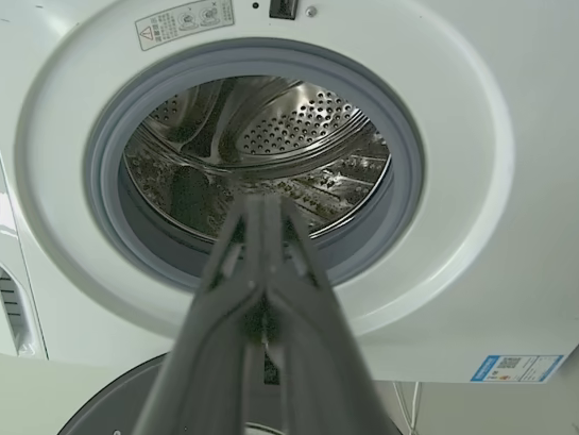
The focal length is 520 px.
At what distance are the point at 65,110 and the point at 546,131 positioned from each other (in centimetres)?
44.0

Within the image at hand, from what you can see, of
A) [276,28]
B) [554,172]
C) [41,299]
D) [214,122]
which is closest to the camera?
[276,28]

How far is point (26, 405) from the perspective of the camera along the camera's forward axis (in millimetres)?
1301

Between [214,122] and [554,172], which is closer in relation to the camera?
[554,172]

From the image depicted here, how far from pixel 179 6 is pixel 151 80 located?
0.072 m

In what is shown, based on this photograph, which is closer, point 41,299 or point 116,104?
point 116,104

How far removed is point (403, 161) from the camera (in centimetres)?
52.1

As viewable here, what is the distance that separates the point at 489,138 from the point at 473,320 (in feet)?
0.883

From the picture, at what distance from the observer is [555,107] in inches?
18.50

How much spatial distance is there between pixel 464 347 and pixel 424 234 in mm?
211

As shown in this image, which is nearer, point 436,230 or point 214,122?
point 436,230

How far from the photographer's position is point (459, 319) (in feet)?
2.203

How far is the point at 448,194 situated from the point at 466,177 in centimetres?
2.6

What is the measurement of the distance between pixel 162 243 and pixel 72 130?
191mm

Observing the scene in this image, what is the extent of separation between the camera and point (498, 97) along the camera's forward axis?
1.510 feet

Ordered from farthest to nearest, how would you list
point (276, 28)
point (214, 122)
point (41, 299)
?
point (214, 122) → point (41, 299) → point (276, 28)

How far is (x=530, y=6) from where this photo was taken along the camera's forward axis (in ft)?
1.330

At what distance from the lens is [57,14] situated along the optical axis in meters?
0.380

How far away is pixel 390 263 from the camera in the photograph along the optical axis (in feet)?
2.045

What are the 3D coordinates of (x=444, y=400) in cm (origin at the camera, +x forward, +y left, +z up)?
(119.4, -33.7, -39.8)

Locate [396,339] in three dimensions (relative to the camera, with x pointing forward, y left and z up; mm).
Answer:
(692, -136, -155)

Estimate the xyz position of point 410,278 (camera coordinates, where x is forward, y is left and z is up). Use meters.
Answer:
(0.639, -0.142, -0.070)

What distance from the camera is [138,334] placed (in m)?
0.660
